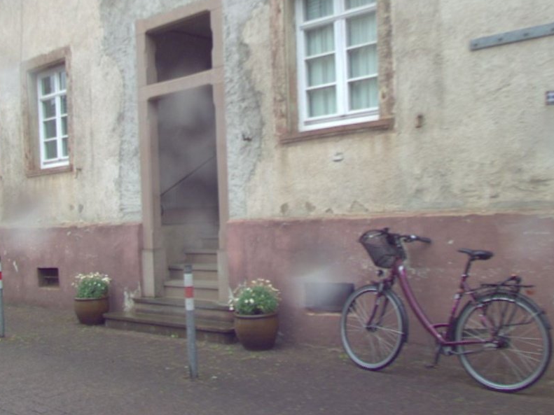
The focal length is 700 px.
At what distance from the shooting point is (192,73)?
9.58 m

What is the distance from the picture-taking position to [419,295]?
5.75 metres

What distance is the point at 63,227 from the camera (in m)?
9.48

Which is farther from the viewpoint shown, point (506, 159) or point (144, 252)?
point (144, 252)

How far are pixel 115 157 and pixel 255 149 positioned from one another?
7.81 ft

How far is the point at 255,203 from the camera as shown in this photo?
288 inches

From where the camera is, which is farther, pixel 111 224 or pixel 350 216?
pixel 111 224

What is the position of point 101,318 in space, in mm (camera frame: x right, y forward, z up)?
(-2194, 8514, -1348)

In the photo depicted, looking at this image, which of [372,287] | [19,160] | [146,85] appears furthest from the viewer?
[19,160]

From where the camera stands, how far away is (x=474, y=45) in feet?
19.0

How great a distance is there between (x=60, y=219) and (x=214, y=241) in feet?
7.51

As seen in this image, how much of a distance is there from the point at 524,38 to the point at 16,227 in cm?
773

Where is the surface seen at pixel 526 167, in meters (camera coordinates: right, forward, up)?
(1.90, 5.65, 0.29)

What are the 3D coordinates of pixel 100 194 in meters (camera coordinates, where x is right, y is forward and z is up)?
(-2.34, 9.04, 0.16)

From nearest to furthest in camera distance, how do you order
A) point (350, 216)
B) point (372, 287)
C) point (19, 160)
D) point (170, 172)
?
point (372, 287) < point (350, 216) < point (170, 172) < point (19, 160)

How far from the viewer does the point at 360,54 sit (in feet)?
22.6

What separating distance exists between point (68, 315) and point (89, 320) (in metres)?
1.13

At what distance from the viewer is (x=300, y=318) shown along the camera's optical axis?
690 centimetres

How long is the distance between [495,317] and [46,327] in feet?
18.4

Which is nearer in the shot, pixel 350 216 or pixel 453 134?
pixel 453 134

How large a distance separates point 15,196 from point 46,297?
1.71 meters

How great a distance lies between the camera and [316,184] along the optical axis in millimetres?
6867

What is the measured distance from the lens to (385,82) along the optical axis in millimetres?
6431
